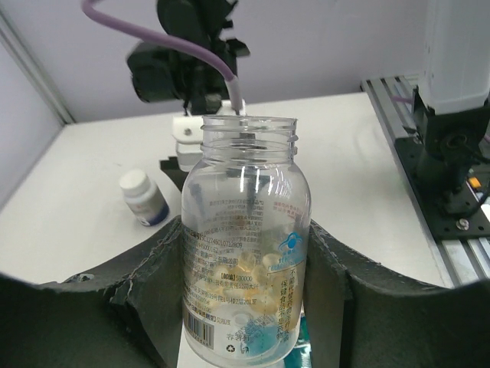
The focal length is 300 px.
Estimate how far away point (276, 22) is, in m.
0.588
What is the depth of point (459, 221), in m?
0.378
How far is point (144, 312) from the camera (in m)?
0.079
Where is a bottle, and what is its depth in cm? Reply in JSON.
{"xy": [245, 231], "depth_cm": 10.2}
